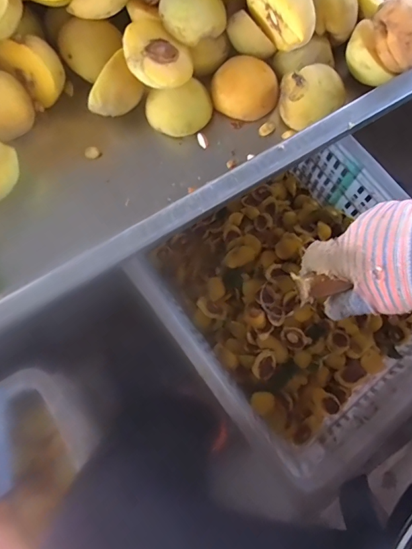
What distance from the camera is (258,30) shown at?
1.209 ft

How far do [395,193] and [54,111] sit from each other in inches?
16.95

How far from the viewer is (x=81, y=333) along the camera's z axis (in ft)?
2.216

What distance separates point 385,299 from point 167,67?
278 millimetres

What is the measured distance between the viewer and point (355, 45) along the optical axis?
0.360 metres

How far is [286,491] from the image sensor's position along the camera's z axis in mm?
449

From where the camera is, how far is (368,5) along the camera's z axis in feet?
1.226

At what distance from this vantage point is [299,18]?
33.0 cm

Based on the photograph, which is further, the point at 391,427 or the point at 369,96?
the point at 391,427

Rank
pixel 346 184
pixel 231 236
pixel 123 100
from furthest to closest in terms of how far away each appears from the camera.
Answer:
pixel 231 236
pixel 346 184
pixel 123 100

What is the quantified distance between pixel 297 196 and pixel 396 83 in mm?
363

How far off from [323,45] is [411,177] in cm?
60.6

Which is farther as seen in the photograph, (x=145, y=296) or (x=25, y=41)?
(x=145, y=296)

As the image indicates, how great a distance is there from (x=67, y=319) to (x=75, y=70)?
382mm

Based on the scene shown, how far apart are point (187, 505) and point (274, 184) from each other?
499 millimetres

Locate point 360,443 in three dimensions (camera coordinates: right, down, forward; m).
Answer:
(0.177, 0.190, 0.467)

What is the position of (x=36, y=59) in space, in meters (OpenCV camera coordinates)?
(-0.158, -0.202, 0.380)

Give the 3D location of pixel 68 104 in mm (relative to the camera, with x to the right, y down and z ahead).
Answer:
(-145, -182, 434)

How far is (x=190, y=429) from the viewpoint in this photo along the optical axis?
0.530 meters

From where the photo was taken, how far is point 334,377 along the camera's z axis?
64.1cm

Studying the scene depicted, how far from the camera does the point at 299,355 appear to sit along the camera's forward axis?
2.153 feet

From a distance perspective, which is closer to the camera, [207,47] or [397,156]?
[207,47]

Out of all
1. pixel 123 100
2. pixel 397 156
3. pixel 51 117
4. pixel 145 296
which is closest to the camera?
pixel 123 100
